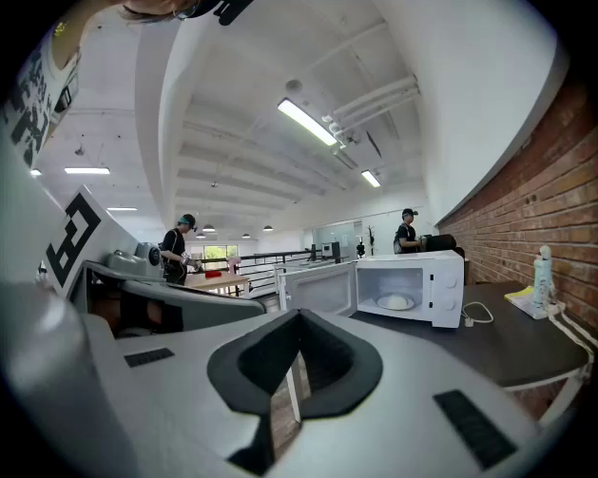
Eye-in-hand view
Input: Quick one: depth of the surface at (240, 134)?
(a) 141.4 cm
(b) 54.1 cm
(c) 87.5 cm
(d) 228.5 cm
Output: d
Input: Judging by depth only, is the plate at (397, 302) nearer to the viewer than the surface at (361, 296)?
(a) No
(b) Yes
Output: b
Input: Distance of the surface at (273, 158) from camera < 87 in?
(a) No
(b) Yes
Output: a
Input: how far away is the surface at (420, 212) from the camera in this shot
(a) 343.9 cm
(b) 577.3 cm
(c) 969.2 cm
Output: a
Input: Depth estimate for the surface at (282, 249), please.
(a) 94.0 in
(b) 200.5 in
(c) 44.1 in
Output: b
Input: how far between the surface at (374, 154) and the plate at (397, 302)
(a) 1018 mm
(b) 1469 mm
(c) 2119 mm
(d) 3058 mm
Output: d
